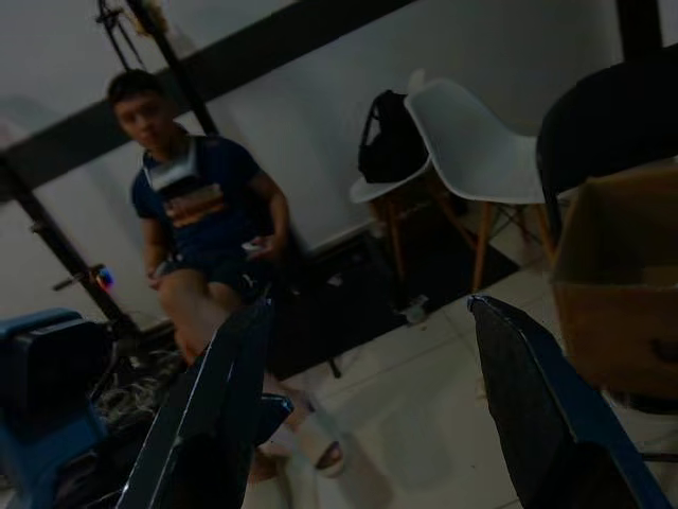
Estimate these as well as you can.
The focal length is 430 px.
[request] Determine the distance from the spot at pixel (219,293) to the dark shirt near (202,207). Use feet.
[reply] roughly 1.3 ft
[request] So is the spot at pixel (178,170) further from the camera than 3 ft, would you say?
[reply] yes
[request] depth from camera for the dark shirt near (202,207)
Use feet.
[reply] roughly 4.5 ft
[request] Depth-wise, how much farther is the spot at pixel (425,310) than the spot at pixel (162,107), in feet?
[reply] roughly 0.7 ft
